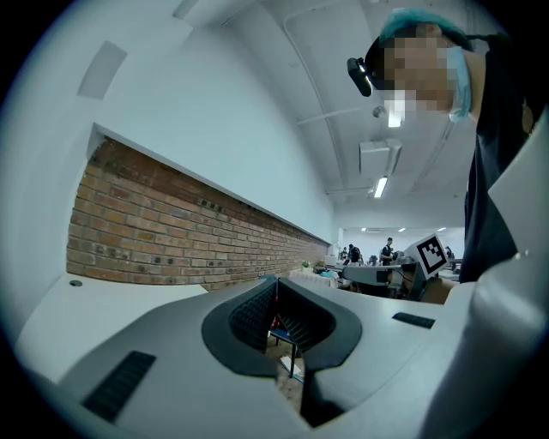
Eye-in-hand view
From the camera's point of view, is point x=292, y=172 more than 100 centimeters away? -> Yes.
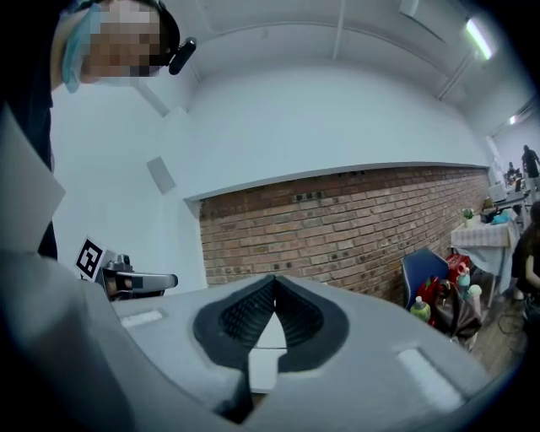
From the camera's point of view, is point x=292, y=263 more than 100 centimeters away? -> No.
